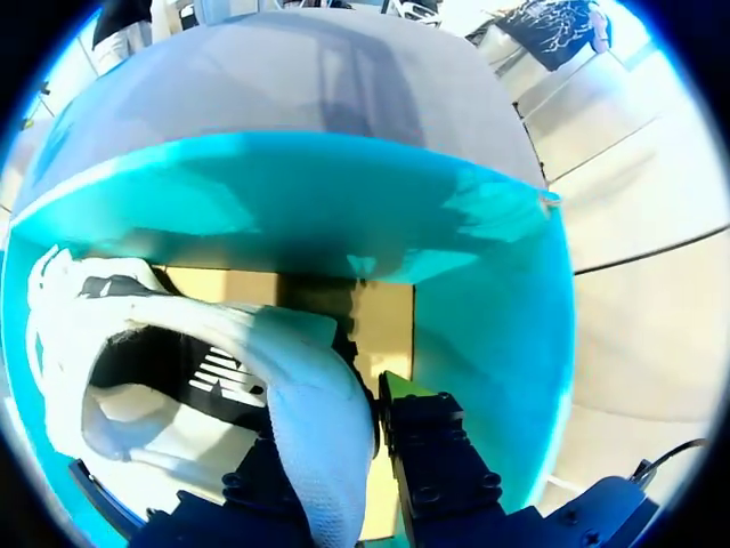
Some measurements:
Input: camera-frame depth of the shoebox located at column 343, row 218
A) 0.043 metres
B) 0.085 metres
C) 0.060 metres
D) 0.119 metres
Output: B) 0.085 metres
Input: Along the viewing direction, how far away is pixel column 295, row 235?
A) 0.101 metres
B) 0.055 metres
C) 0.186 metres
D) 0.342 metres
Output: A) 0.101 metres
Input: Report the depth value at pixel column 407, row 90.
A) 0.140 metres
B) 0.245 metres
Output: B) 0.245 metres
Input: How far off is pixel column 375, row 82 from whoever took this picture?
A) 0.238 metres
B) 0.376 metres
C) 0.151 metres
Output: A) 0.238 metres
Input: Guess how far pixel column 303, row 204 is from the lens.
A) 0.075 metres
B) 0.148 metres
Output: A) 0.075 metres
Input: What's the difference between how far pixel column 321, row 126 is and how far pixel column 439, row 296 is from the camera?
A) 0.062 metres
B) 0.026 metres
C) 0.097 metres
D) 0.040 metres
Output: A) 0.062 metres
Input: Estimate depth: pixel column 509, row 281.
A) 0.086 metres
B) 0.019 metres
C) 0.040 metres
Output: A) 0.086 metres
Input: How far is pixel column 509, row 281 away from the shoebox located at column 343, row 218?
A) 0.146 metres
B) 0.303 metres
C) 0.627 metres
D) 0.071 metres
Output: D) 0.071 metres
